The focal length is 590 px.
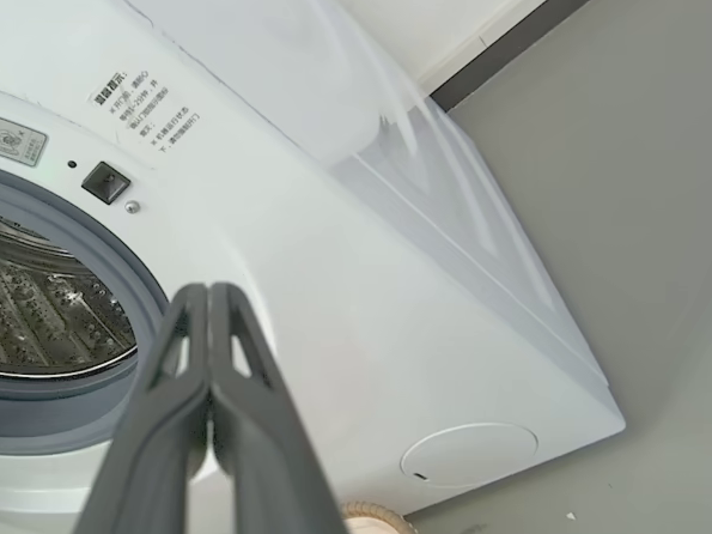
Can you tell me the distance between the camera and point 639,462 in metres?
0.554

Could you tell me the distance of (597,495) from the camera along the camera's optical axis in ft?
1.842

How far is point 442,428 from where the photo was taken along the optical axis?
510 mm

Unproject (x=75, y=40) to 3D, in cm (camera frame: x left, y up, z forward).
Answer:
(12.6, 10.5, 24.7)

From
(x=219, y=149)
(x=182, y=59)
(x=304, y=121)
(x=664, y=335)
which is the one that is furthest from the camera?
(x=664, y=335)

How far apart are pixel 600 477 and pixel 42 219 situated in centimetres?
50.5

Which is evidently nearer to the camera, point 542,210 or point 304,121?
point 304,121

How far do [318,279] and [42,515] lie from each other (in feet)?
1.407

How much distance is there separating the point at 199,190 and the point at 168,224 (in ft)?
0.157

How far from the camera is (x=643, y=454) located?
55.7cm

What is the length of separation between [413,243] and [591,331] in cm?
34.4

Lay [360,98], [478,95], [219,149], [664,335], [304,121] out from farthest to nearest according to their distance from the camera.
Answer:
[478,95]
[664,335]
[360,98]
[304,121]
[219,149]

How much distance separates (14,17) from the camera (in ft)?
0.771

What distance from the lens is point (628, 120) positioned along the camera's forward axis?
755mm

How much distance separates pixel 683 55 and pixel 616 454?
0.455 m

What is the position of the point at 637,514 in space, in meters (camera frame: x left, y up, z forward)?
(-0.219, -0.198, 0.534)

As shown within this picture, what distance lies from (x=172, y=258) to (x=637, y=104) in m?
0.604

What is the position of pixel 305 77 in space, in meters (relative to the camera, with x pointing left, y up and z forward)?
(0.034, 0.127, 0.398)

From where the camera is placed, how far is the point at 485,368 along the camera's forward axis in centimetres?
46.2

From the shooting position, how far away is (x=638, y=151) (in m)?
0.725

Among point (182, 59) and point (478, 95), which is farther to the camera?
point (478, 95)

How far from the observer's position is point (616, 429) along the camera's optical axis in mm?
549

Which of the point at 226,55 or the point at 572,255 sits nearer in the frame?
the point at 226,55
